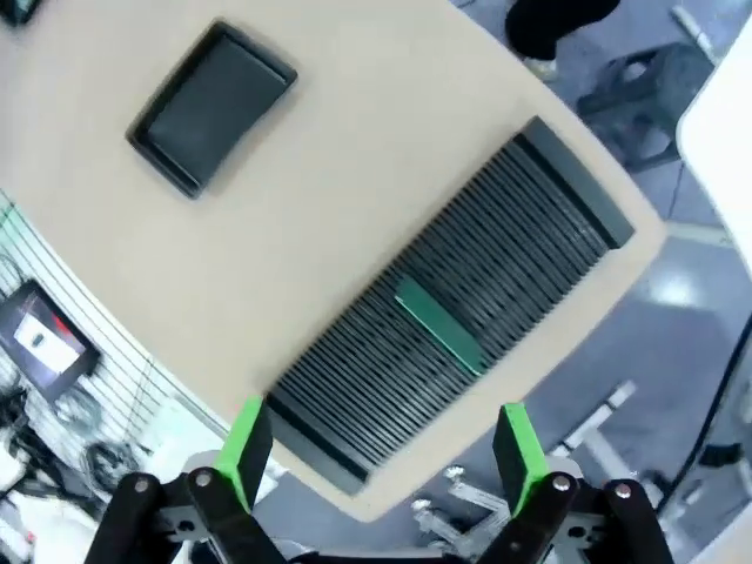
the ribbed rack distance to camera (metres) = 0.454
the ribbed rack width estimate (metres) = 0.174
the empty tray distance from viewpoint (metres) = 0.453
